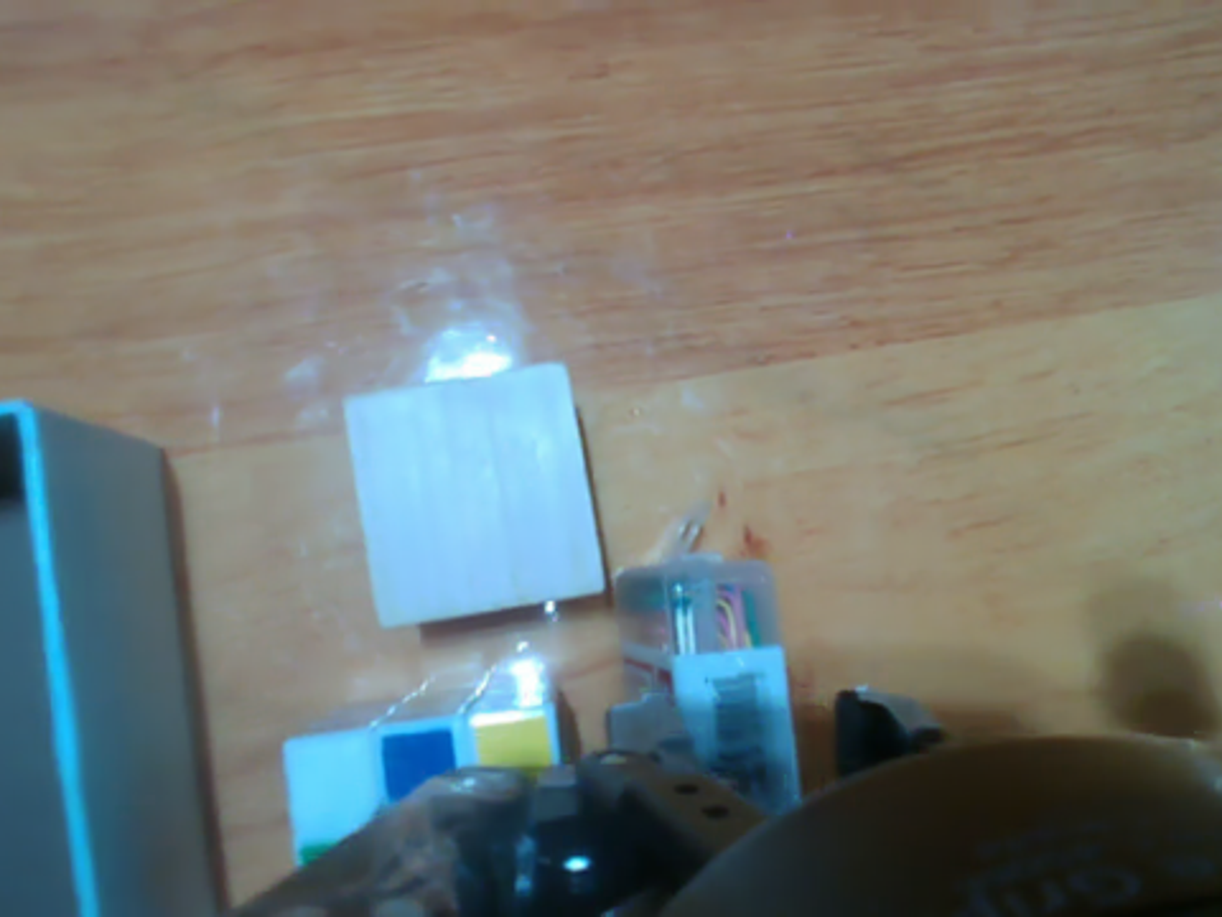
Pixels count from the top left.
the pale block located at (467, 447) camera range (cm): 24.1
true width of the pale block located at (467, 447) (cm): 4.7
